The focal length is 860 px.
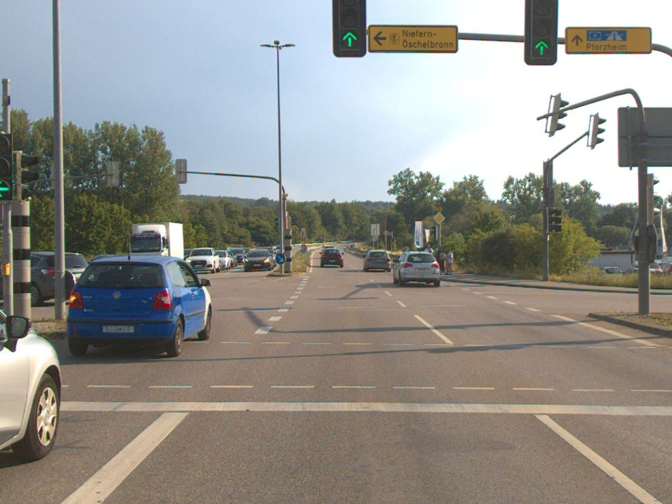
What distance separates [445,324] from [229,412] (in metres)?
10.5

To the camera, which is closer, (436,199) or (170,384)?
(170,384)

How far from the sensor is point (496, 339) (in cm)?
1524

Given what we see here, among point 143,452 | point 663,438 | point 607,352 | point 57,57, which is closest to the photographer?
point 143,452

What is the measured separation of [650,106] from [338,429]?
649 inches

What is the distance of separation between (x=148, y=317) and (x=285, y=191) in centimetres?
3769

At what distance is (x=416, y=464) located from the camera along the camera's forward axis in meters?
6.23

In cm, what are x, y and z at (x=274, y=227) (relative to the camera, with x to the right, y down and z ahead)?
(-340, -125, 4703)

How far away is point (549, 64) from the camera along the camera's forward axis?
1643cm

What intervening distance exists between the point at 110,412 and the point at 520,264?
129 ft

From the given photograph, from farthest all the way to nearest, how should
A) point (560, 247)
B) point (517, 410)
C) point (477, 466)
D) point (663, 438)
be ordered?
point (560, 247) → point (517, 410) → point (663, 438) → point (477, 466)

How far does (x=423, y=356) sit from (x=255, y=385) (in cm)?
358

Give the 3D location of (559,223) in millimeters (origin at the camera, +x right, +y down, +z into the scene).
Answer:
(10768, -1303, 40869)

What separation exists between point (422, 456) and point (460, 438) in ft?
2.57

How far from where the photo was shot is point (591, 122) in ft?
109

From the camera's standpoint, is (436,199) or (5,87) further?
(436,199)

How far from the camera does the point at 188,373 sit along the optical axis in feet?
35.9

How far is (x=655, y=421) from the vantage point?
312 inches

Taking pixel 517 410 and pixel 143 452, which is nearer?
pixel 143 452

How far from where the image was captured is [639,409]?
334 inches

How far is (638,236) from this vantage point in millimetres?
20853

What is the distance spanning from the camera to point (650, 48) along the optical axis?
16671 millimetres

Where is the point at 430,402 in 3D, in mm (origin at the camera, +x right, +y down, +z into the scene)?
(972, 1479, 8796)
